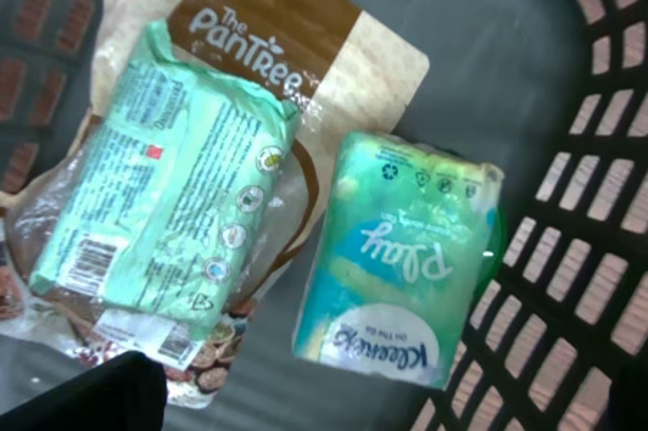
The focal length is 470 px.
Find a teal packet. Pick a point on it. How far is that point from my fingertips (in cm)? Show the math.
Where the fingertips would meet: at (377, 379), depth ≈ 9.5 cm
Teal packet: at (414, 198), depth ≈ 14.0 cm
Forward = object depth - fingertip depth = 14.0 - 9.5 = 4.5 cm
Right of the fingertips ≈ 1.1 cm
Down from the fingertips ≈ -3.8 cm
Distance = √(forward² + right² + down²) = √(4.5² + 1.1² + (-3.8)²) = 6.0 cm
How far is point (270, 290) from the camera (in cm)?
25.7
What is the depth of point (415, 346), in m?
0.147
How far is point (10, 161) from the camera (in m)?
0.211
